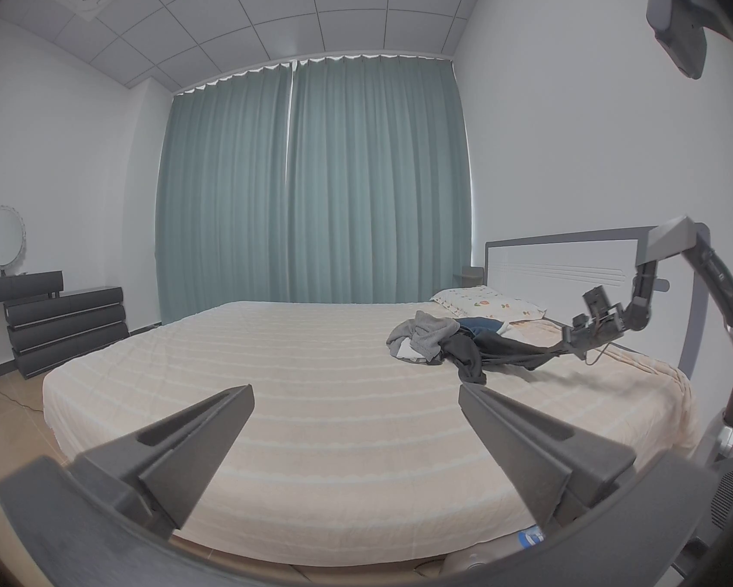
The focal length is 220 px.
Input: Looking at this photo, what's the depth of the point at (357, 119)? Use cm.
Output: 172.5 centimetres.
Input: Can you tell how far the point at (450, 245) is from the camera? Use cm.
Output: 194.7 centimetres.
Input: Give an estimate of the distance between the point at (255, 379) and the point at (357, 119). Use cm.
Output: 218.8 centimetres.
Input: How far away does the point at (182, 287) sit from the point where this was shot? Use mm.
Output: 1956 millimetres.
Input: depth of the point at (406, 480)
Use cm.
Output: 29.2 centimetres.
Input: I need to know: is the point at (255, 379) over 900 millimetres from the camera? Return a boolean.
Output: False
